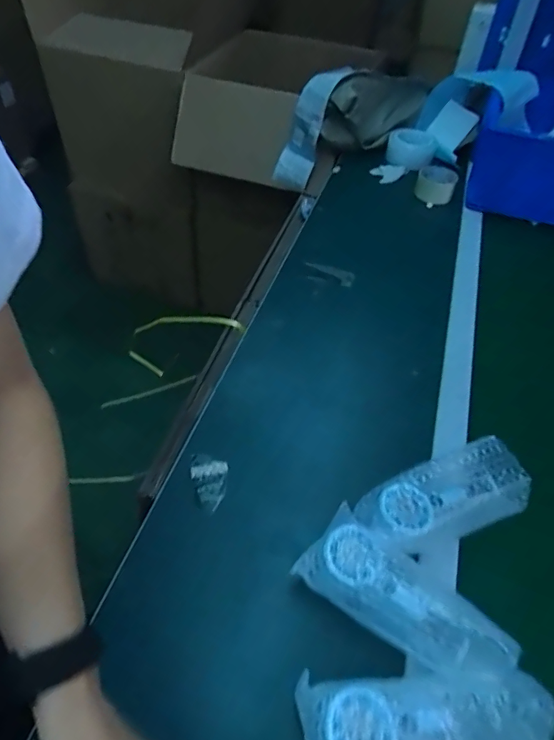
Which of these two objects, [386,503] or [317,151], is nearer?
[386,503]

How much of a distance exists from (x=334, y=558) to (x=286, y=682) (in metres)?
0.133

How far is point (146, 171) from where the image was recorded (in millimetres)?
1432

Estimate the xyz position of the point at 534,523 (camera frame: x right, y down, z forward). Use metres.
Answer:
(0.550, 0.326, 1.036)

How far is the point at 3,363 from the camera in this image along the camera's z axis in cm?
30.9

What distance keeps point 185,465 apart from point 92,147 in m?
1.228

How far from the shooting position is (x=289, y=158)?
1.176 m

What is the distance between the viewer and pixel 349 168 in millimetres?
1188

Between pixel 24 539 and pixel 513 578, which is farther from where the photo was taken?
pixel 513 578

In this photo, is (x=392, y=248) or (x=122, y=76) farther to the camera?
(x=122, y=76)

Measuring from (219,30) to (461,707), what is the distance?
1.441 metres

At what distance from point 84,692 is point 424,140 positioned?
1162 mm

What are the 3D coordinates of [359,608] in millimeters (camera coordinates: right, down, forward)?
(77, 222, 452)

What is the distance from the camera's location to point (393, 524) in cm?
48.3

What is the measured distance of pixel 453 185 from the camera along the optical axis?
38.76 inches

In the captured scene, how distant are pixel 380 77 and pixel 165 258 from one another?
2.848 feet

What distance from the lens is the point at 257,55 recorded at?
125.2 cm

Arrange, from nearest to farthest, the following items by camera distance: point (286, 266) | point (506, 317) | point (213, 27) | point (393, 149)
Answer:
point (286, 266) < point (393, 149) < point (213, 27) < point (506, 317)

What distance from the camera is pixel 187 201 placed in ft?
4.831

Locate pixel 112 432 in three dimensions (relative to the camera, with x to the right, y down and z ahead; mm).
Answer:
(-462, 177, 1370)

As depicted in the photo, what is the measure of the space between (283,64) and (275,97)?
111mm

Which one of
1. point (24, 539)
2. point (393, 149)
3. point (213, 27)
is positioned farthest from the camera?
point (213, 27)

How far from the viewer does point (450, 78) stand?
1167mm
